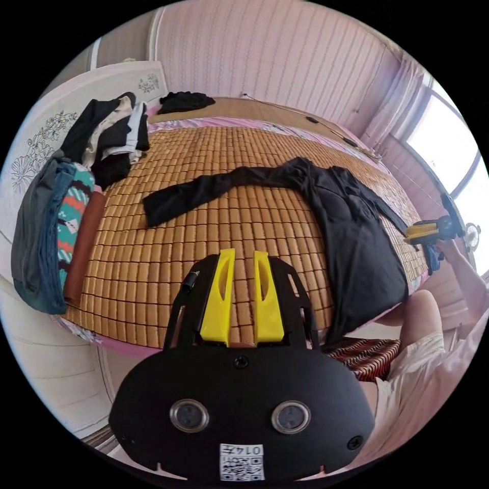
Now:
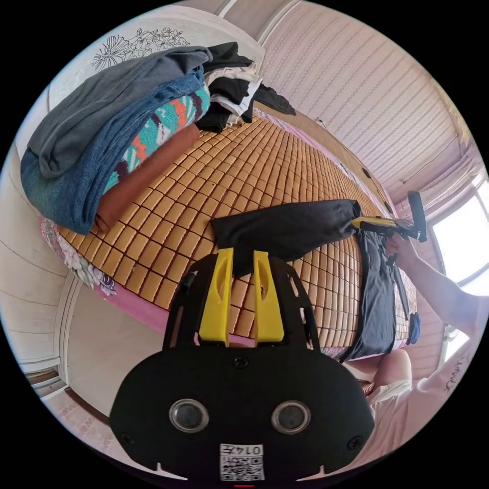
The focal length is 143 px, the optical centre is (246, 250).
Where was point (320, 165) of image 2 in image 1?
[238, 141]
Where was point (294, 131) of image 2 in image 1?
[209, 122]
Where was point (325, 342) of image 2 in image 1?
hidden
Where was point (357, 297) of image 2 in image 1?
[320, 266]
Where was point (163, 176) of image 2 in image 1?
[95, 246]
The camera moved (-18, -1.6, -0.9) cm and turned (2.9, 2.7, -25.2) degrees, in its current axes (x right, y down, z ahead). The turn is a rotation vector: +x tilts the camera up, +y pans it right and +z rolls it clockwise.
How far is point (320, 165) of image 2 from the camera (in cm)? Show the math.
Match in image 1: (238, 141)
Lens distortion: too large to triangulate
Estimated depth ≈ 48.7 cm
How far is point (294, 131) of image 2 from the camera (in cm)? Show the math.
Match in image 1: (209, 122)
Lens distortion: too large to triangulate
Estimated depth ≈ 58.2 cm
